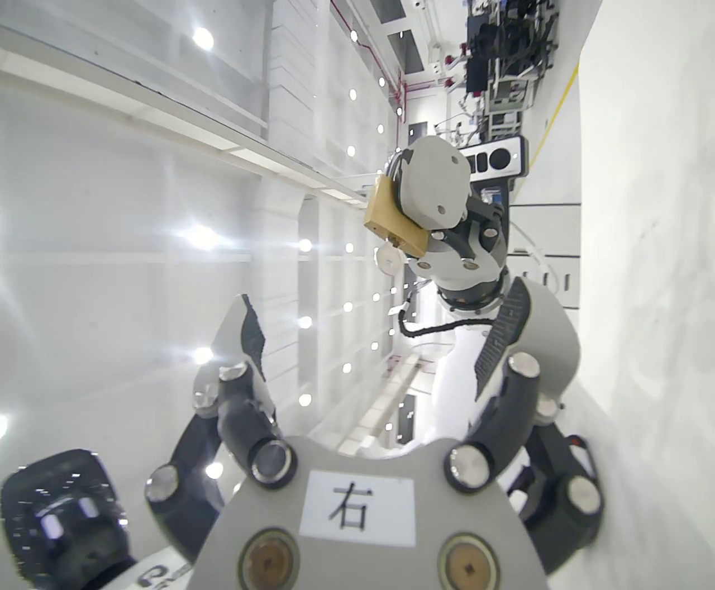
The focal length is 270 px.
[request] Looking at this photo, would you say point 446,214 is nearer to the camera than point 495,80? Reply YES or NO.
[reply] YES.
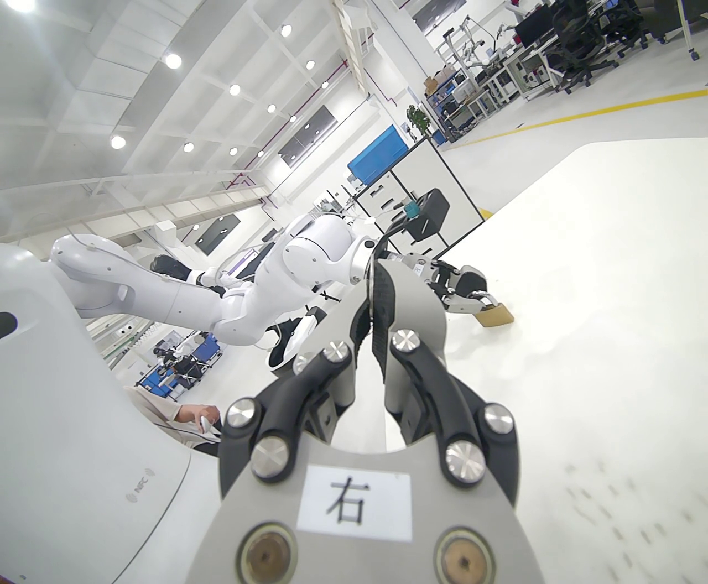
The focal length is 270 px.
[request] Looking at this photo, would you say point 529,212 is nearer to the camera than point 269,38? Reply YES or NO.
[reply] YES.
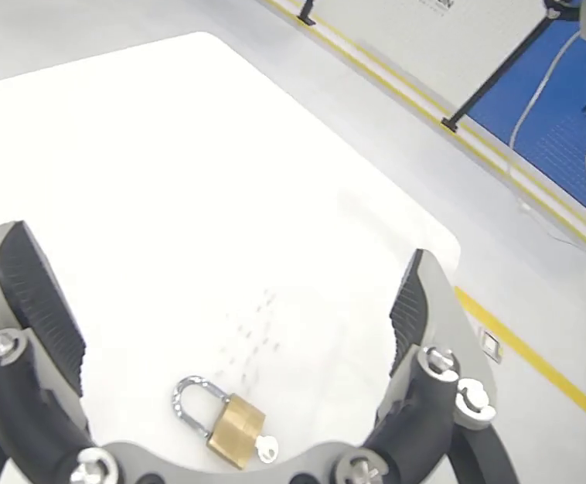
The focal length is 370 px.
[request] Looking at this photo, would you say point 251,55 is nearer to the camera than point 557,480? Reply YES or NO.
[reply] NO.
